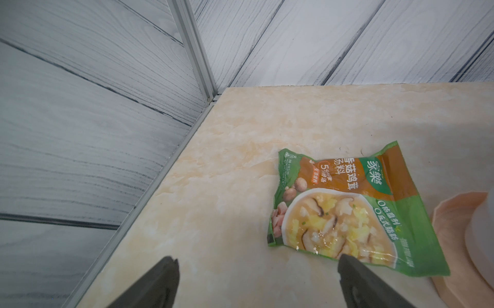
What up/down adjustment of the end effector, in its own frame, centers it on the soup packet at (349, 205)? 27 millimetres down
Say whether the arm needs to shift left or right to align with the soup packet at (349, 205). right
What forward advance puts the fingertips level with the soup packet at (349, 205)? 76 millimetres
